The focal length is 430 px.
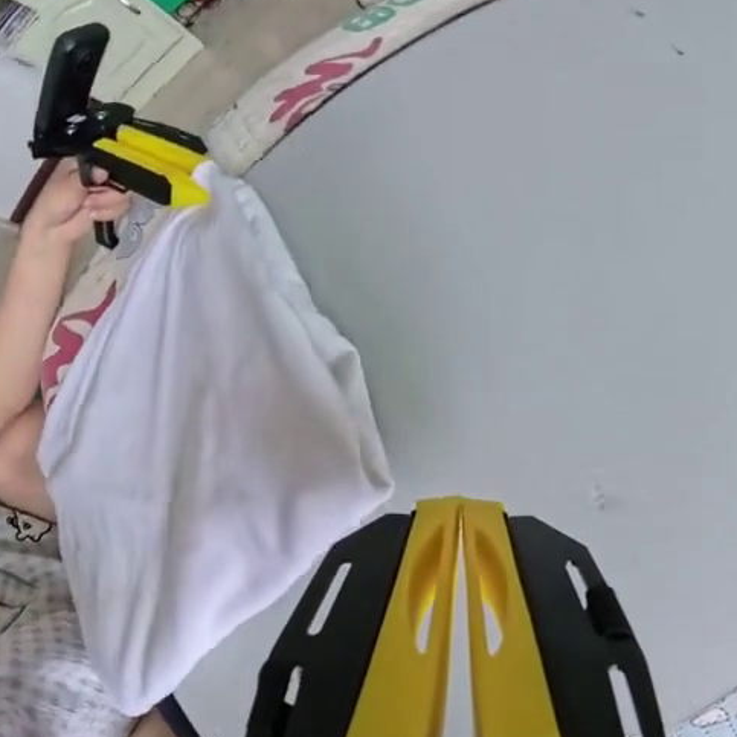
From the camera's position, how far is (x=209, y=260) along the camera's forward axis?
351 millimetres

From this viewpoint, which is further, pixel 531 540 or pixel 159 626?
pixel 159 626

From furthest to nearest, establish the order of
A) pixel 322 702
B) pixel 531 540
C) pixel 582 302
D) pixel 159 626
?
pixel 159 626, pixel 582 302, pixel 531 540, pixel 322 702

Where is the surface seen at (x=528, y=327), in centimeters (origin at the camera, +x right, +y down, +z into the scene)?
(8.7, -2.6, 23.2)

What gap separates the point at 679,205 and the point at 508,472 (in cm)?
19.2

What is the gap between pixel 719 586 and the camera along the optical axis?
0.152m

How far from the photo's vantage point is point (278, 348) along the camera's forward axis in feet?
0.990

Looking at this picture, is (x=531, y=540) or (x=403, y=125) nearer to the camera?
(x=531, y=540)

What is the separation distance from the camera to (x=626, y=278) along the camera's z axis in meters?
0.215

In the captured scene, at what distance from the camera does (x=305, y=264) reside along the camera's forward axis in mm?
310

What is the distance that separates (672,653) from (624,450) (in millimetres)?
117

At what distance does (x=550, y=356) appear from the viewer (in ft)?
0.733

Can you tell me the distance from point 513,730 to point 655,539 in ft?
0.600

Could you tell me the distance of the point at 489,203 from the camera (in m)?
0.263

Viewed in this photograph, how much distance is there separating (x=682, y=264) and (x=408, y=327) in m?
0.164

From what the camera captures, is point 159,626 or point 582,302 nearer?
point 582,302

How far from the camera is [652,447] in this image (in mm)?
188

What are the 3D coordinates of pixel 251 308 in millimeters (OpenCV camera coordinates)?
(-86, -46, 322)

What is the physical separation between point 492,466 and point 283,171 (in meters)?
0.285

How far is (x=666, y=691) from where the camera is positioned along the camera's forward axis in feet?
0.480

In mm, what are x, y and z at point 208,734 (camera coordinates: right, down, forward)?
(-161, 296, 272)

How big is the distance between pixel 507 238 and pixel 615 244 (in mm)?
63

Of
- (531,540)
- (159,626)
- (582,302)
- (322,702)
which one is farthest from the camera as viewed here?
(159,626)
